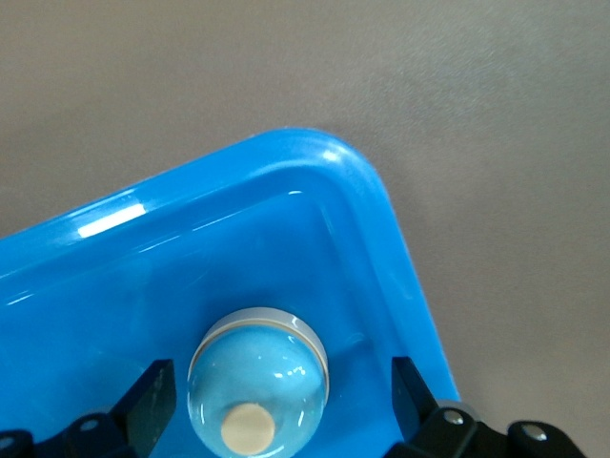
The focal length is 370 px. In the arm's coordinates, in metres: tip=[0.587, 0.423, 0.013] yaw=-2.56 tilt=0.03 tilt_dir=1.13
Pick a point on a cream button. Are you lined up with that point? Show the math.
Cream button: pixel (249, 426)
Going straight down, the gripper lands at: (282, 364)
Gap right in the image ~ -0.009 m
Gap up in the image ~ -0.007 m
Image right, in the arm's axes = (cos(yaw), sin(yaw)) = (cos(-2.56), sin(-2.56)) = (-0.836, -0.549)
Image up, in the arm's axes = (-sin(yaw), cos(yaw)) = (0.549, -0.836)
Move = gap right * image right + gap up * image up = -0.009 * (-0.836, -0.549) + (-0.007) * (0.549, -0.836) = (0.004, 0.011) m
New position = tip + move = (0.587, 0.423) + (0.004, 0.011) = (0.591, 0.434) m
Length of the move = sqrt(0.004**2 + 0.011**2) = 0.012 m
Lined up (within 0.02 m)? 0.012 < 0.02, so yes
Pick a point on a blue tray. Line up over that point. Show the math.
Blue tray: pixel (280, 221)
Going straight down, the gripper lands at: (282, 364)
Gap right in the image ~ -0.001 m
Gap up in the image ~ 0.063 m
Image right, in the arm's axes = (cos(yaw), sin(yaw)) = (cos(-2.56), sin(-2.56)) = (-0.836, -0.549)
Image up, in the arm's axes = (-sin(yaw), cos(yaw)) = (0.549, -0.836)
Move = gap right * image right + gap up * image up = -0.001 * (-0.836, -0.549) + 0.063 * (0.549, -0.836) = (0.035, -0.052) m
New position = tip + move = (0.587, 0.423) + (0.035, -0.052) = (0.622, 0.371) m
Length of the move = sqrt(0.035**2 + (-0.052)**2) = 0.063 m
Already lined up (within 0.02 m)? 0.063 >= 0.02, so no
